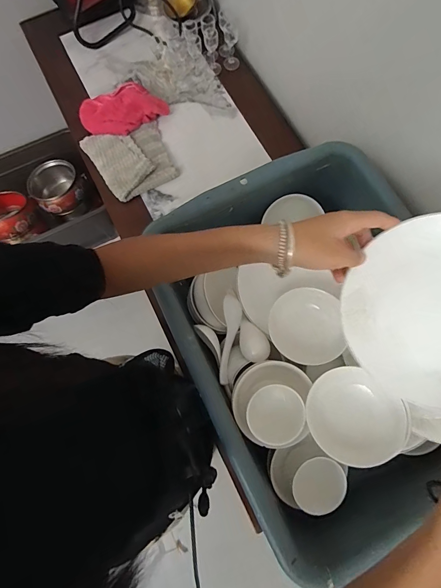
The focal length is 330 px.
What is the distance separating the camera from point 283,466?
485 millimetres

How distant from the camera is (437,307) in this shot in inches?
13.02

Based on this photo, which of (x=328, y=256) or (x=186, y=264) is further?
(x=186, y=264)

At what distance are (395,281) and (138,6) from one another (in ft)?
3.018

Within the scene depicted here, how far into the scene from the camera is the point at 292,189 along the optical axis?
553 mm

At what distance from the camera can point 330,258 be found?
12.42 inches

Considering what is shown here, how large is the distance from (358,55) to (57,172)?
3.347ft

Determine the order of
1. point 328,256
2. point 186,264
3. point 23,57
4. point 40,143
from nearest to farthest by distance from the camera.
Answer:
point 328,256, point 186,264, point 23,57, point 40,143

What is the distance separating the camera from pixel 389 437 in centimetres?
38.8

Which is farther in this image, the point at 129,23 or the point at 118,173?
the point at 129,23

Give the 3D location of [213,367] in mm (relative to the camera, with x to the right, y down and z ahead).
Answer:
(-11, 111, 509)

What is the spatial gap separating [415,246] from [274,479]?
36.3 centimetres

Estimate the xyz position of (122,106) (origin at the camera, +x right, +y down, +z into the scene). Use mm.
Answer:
(-204, -390, 694)

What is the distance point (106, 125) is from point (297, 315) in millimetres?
560

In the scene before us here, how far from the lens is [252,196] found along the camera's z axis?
1.731 ft

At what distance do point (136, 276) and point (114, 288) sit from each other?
1.51 inches

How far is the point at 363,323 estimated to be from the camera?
0.357 m

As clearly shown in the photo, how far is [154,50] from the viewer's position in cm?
70.7

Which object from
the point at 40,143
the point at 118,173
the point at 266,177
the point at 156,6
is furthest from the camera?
the point at 40,143

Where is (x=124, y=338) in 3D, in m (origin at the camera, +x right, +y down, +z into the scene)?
(-0.214, 0.100, 0.747)

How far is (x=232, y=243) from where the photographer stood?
0.325 m

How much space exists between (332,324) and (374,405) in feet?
0.392

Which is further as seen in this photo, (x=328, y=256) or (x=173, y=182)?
(x=173, y=182)
